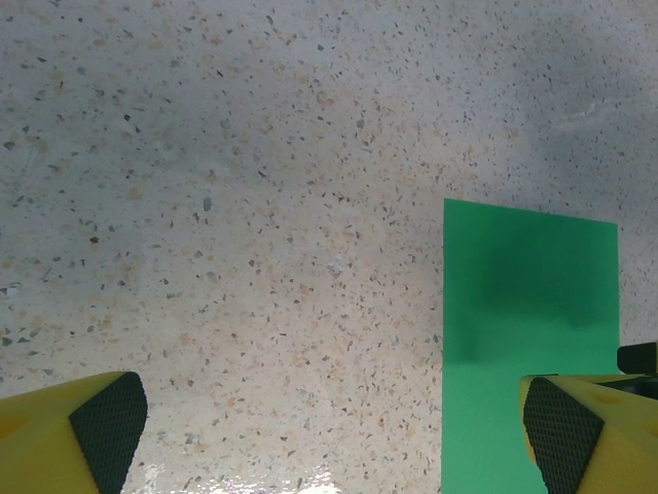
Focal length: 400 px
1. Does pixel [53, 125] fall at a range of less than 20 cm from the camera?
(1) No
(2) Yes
(2)
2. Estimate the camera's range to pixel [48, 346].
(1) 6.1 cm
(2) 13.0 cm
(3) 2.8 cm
(2)
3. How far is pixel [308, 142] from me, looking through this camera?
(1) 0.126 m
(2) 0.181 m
(2)
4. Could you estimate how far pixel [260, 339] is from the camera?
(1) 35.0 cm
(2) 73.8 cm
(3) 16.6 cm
(3)
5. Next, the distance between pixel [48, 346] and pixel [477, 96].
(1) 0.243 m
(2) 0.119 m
(1)
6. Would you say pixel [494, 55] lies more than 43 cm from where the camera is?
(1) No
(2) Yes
(1)
